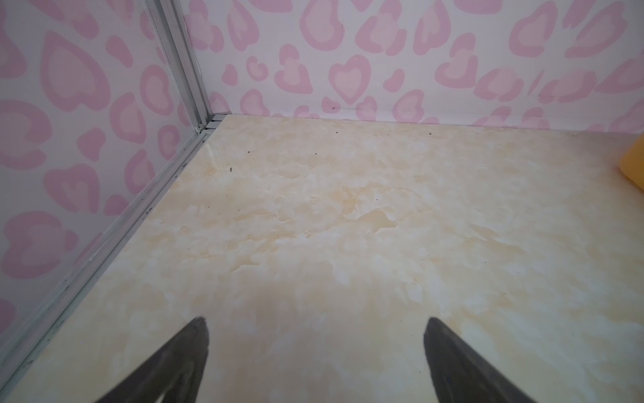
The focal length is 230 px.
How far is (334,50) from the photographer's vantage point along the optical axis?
37.6 cm

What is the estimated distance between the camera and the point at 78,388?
6.15 inches

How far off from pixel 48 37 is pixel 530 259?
528 mm

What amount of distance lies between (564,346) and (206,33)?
22.13 inches

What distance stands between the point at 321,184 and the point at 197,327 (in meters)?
0.226

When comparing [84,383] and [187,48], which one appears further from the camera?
[187,48]

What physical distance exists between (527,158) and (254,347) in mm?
425

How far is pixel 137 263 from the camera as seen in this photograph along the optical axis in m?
0.220

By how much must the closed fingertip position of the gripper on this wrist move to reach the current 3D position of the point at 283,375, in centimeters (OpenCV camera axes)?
(-2.0, 6.5, 6.6)

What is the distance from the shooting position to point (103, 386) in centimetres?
15.7

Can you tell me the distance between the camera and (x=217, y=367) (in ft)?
0.537

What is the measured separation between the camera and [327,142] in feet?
1.192

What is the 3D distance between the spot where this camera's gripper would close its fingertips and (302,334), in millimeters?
96

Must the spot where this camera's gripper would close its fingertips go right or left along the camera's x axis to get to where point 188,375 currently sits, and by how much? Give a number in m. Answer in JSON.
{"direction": "left", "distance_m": 0.044}

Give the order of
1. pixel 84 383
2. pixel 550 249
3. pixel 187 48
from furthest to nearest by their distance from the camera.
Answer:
pixel 187 48, pixel 550 249, pixel 84 383

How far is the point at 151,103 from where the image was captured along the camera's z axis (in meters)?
0.359

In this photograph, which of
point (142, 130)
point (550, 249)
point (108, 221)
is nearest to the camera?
point (550, 249)

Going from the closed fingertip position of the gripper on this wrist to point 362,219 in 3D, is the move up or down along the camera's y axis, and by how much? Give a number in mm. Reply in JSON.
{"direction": "up", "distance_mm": 32}

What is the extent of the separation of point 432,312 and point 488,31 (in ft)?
1.292

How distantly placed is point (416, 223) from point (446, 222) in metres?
0.034

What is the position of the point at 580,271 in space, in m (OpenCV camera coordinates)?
(0.251, 0.061, 0.212)

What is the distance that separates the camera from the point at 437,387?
8.3 cm

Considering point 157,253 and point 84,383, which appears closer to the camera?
point 84,383

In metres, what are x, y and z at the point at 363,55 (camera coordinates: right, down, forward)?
(0.083, -0.228, 0.376)

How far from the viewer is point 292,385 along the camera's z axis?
0.515ft

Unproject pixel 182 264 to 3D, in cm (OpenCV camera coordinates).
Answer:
(-12.7, 5.7, 21.9)

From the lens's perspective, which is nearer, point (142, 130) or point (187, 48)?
point (142, 130)
